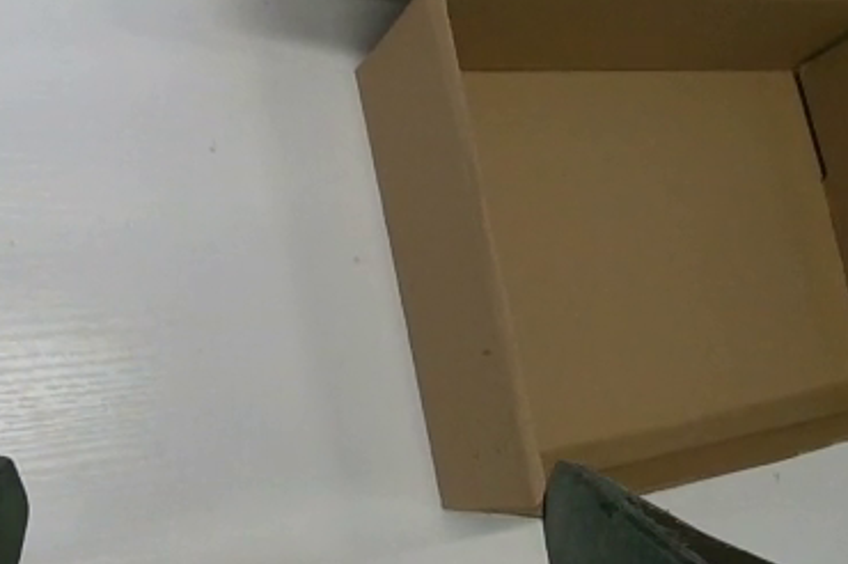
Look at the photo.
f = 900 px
Is it true that the part of the box located at (x=681, y=241) is anywhere but the right half of the image?
1: no
2: yes
=> 1
Scanning the photo from its right edge to its left, does the centre come after or before the box located at (x=681, y=241)?
1: before
2: after
=> 2
